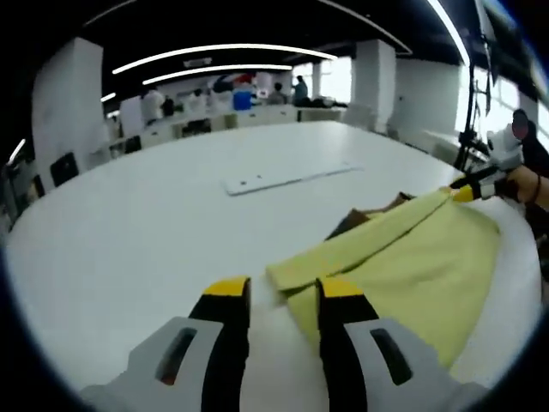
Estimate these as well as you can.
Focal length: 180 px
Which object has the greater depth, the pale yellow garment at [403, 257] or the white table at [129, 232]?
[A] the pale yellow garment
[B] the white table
B
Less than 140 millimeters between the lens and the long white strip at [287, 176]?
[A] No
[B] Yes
A
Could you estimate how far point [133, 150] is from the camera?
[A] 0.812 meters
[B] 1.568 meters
B
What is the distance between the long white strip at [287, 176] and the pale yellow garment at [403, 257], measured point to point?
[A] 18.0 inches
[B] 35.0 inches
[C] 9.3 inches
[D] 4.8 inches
C
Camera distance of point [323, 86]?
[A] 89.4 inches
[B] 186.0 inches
B
